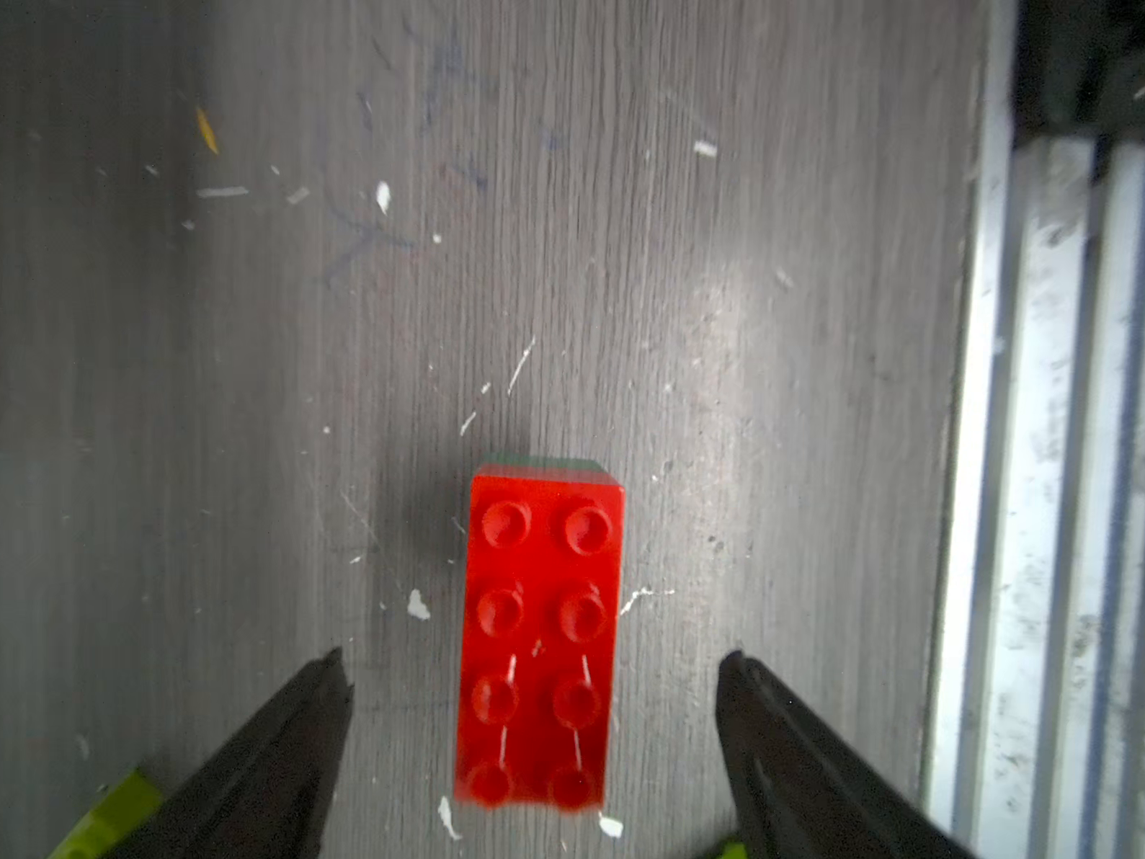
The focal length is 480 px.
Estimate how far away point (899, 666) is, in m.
0.180
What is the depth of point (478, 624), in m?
0.095
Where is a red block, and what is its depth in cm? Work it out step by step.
Pixel: (545, 509)
Edge pixels: (464, 629), (615, 638)
Size in the image = √((615 - 464)² + (638 - 629)²) = 151 px
Physical size ≈ 3.0 cm
Distance from the camera = focal length · physical size / size in the image = 480 · 3.0 / 151 = 9.5 cm
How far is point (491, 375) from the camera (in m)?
0.172
